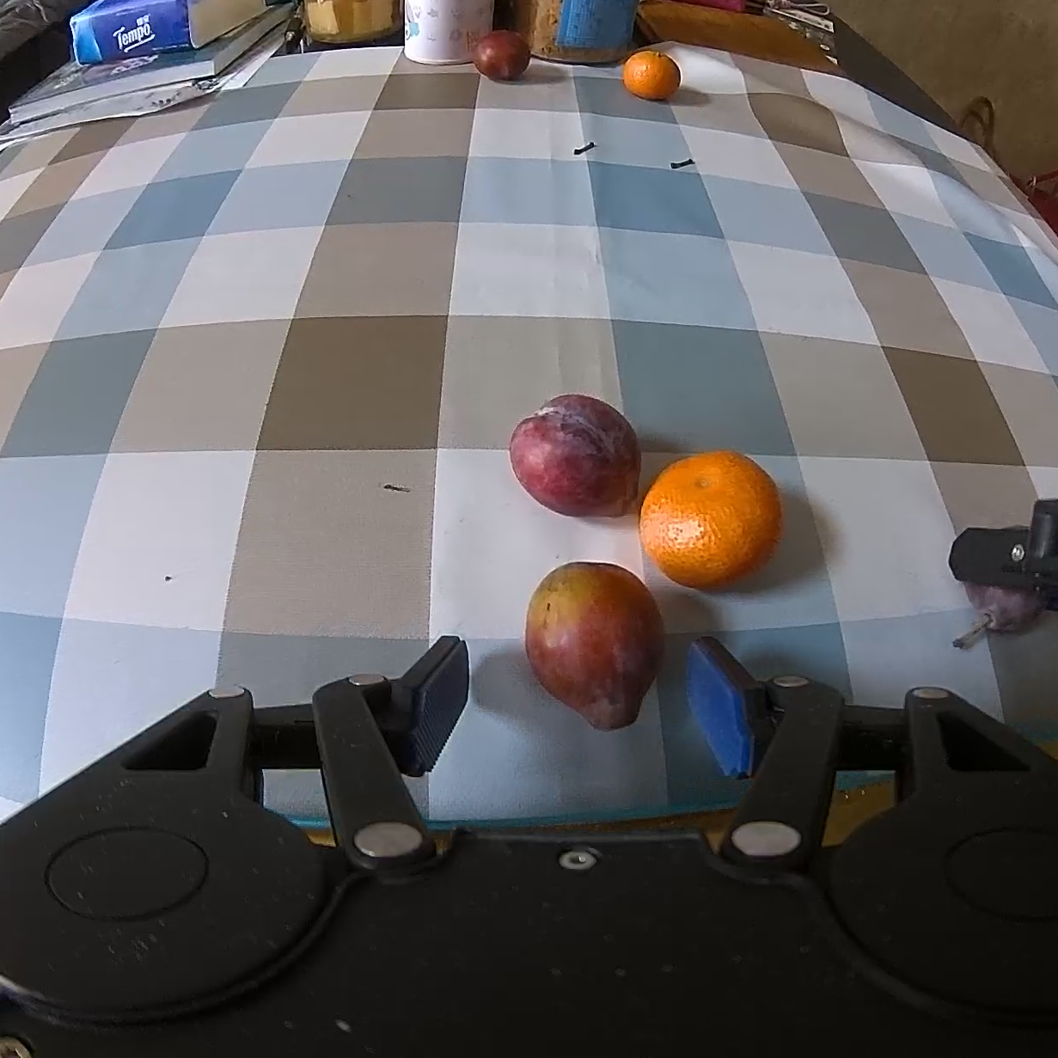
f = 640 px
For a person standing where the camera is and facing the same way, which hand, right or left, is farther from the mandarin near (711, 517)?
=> left
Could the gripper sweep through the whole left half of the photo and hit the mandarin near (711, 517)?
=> no
